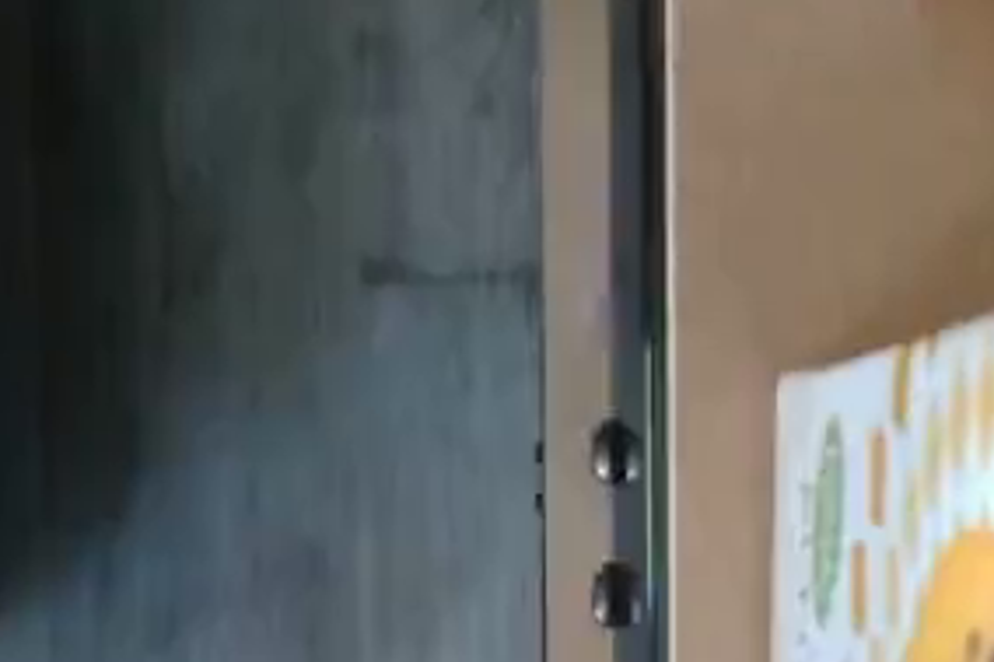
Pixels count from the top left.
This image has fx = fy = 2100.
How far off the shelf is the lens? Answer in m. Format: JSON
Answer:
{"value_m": 0.250}
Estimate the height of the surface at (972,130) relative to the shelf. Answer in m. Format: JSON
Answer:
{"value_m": 0.000}
